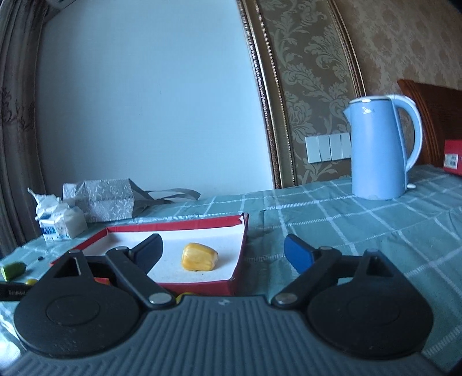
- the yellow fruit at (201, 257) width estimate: 48 millimeters
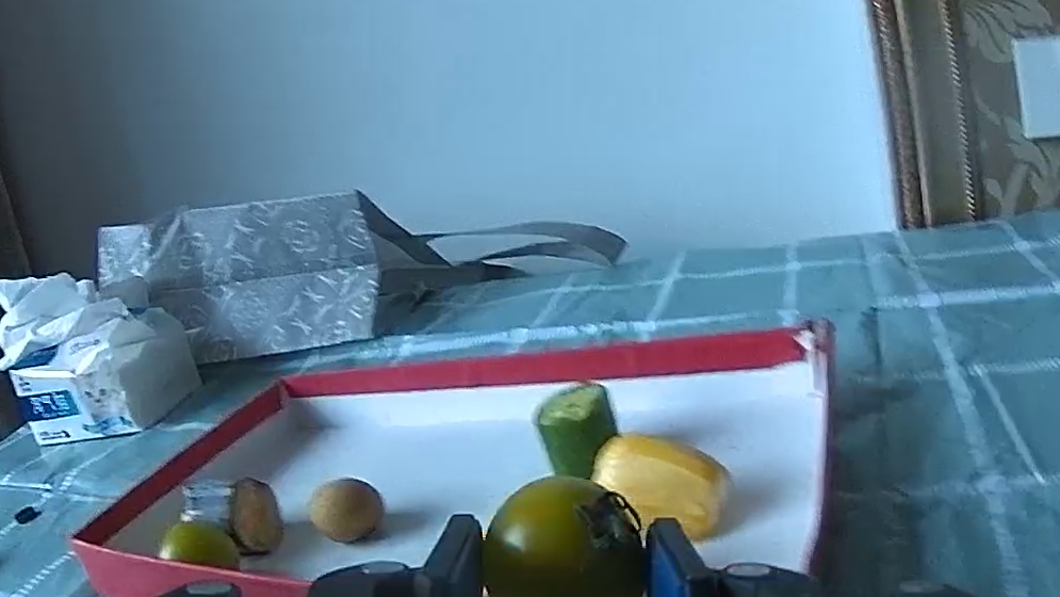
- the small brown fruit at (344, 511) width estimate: 29 millimeters
